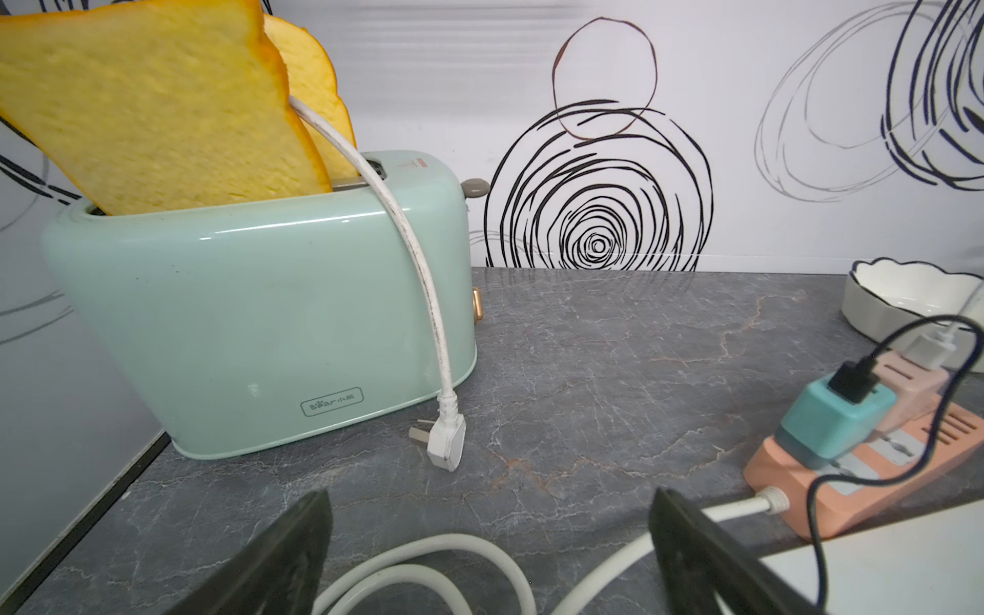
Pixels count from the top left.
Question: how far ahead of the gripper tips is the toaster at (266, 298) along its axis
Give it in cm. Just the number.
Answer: 10.8

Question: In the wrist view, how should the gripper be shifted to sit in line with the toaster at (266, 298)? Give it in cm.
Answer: left: 12.0; up: 1.0

